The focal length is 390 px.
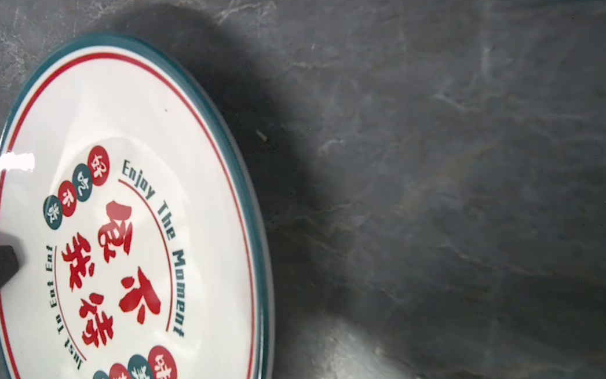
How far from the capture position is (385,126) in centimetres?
12.4

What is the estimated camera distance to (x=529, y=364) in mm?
110

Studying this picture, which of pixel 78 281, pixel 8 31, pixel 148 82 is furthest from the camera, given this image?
pixel 8 31

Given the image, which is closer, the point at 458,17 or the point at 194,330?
the point at 458,17

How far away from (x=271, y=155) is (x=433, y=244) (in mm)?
56

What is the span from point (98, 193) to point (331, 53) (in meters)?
0.120

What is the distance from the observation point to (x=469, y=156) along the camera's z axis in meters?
0.115

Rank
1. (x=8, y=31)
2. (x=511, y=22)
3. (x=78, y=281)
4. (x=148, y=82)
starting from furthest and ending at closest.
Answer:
(x=8, y=31) → (x=78, y=281) → (x=148, y=82) → (x=511, y=22)

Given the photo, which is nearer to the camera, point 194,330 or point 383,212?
point 383,212

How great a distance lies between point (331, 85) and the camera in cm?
13.1

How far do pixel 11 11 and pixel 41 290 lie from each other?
0.568 feet

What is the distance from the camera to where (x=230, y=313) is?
0.434 ft

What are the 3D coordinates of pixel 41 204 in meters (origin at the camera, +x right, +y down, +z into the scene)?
(-0.147, 0.007, 0.191)

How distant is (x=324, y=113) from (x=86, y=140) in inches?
4.64

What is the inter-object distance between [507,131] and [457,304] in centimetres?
4.2

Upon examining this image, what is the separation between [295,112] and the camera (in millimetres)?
135

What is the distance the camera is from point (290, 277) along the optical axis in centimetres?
13.5

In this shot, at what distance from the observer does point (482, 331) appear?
0.372ft

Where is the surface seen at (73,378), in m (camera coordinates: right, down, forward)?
(-0.121, 0.096, 0.179)

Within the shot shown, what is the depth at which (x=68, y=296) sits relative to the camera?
0.183 meters

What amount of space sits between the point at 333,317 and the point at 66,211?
0.481ft

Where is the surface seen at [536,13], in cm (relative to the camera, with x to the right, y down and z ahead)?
(5.0, -3.7, 11.1)
